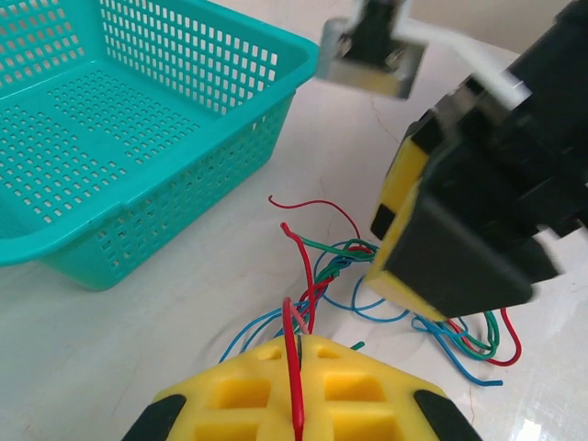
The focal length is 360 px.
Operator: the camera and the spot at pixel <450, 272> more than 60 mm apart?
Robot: yes
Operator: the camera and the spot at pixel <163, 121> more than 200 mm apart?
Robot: yes
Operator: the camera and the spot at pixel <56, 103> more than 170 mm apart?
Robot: yes
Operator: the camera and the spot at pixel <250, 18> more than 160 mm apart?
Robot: yes
